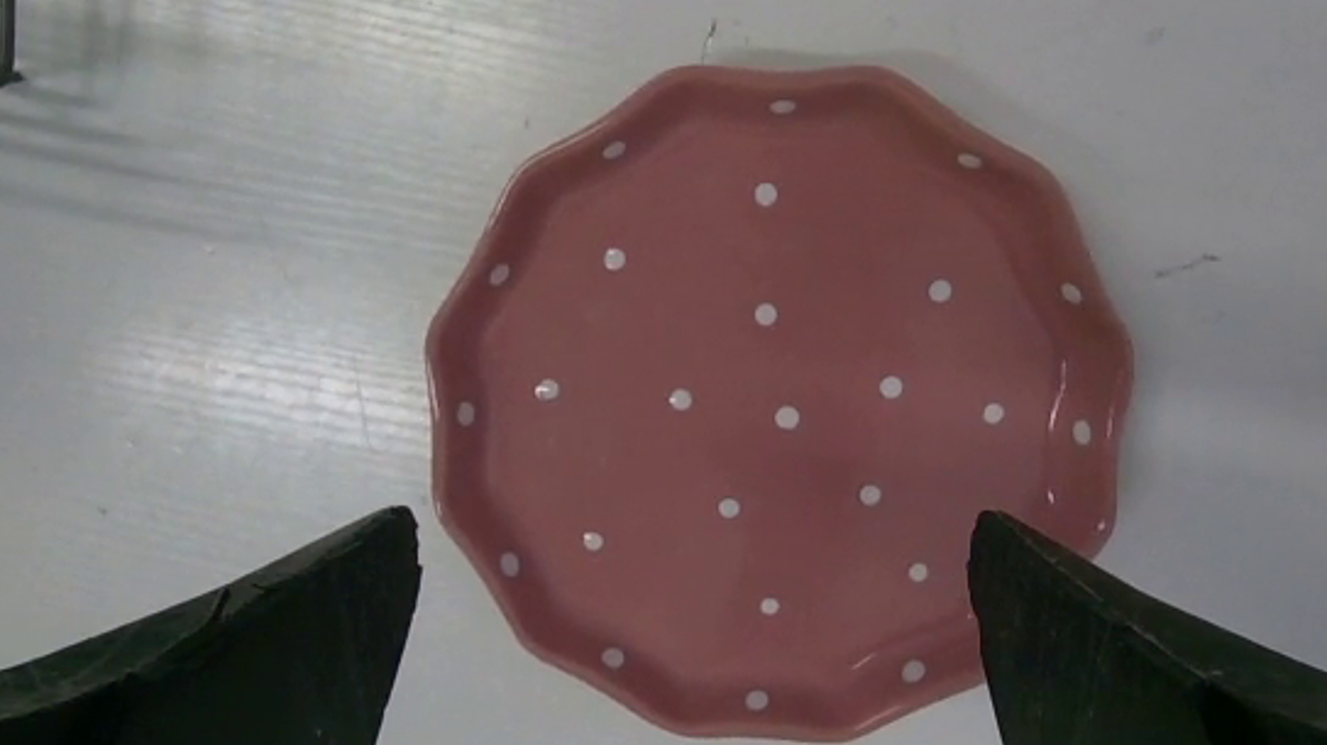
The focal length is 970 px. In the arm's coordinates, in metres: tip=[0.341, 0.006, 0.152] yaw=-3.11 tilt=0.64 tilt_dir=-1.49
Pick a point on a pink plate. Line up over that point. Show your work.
Pink plate: pixel (778, 326)
Spot straight below the gripper: (729, 368)
Offset right in the picture ≈ 0.013 m
Offset up in the picture ≈ 0.013 m
Picture right, in the arm's axes = (cos(yaw), sin(yaw)) = (cos(-3.11), sin(-3.11)) = (-1.000, -0.032)
Picture up, in the arm's axes = (-sin(yaw), cos(yaw)) = (0.032, -1.000)
Move = offset right × picture right + offset up × picture up = 0.013 × (-1.000, -0.032) + 0.013 × (0.032, -1.000) = (-0.013, -0.013) m
New position = tip + move = (0.341, 0.006) + (-0.013, -0.013) = (0.328, -0.007) m
Distance to move = √((-0.013)² + (-0.013)²) = 0.018 m
Lined up to begin with (within 0.02 m)? 0.018 < 0.02, so yes
